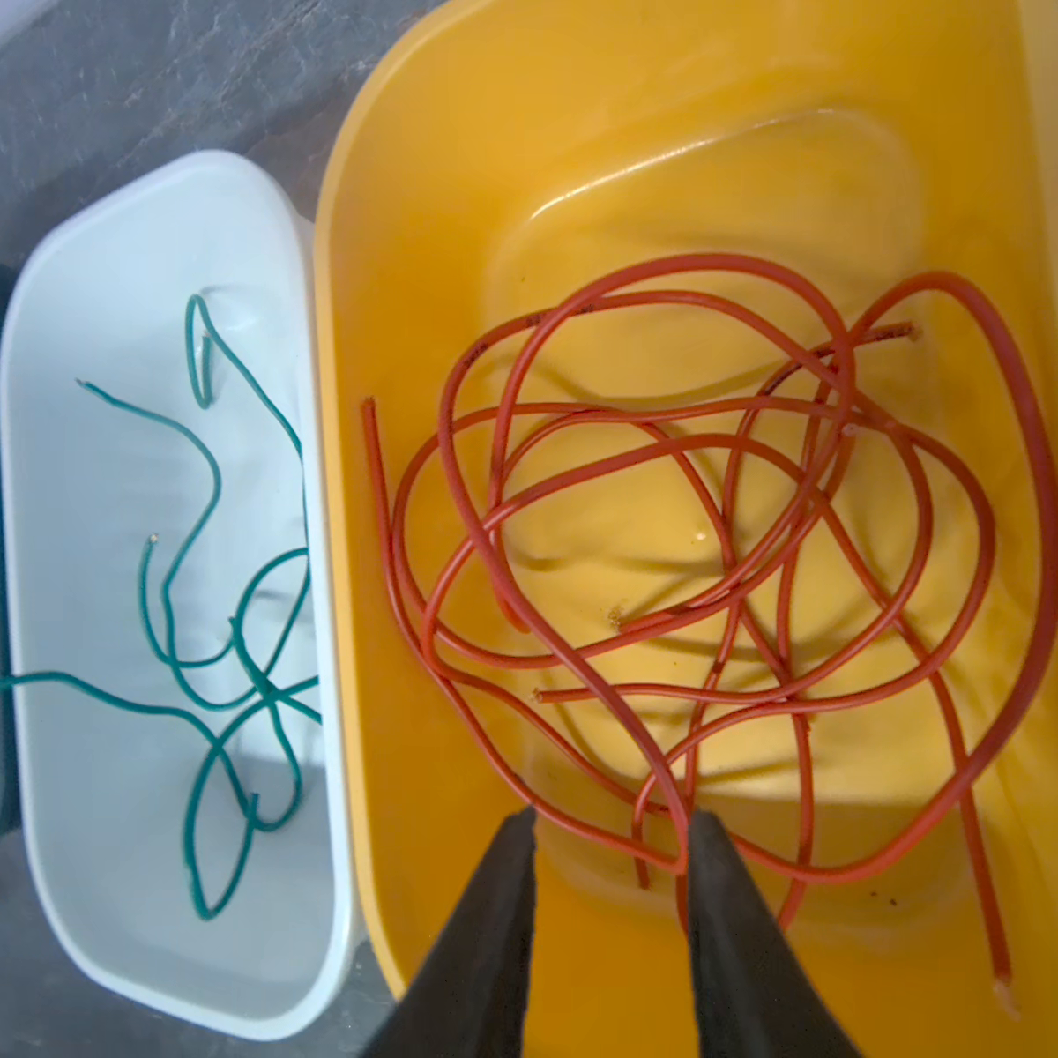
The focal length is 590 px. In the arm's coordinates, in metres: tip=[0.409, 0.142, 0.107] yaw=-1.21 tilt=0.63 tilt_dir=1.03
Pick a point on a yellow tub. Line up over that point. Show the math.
Yellow tub: at (578, 120)
Where the gripper would land: (725, 697)
Error right in the picture ≈ -0.036 m
Error up in the picture ≈ 0.155 m
Picture right, in the arm's axes = (cos(yaw), sin(yaw)) = (cos(-1.21), sin(-1.21)) = (0.353, -0.936)
Picture up, in the arm's axes = (-sin(yaw), cos(yaw)) = (0.936, 0.353)
Move = error right × picture right + error up × picture up = -0.036 × (0.353, -0.936) + 0.155 × (0.936, 0.353) = (0.132, 0.088) m
Target = tip + move = (0.409, 0.142) + (0.132, 0.088) = (0.541, 0.230) m
Length of the move = √(0.132² + 0.088²) = 0.159 m
Lined up before the move (within 0.02 m)? 0.159 ≥ 0.02, so no
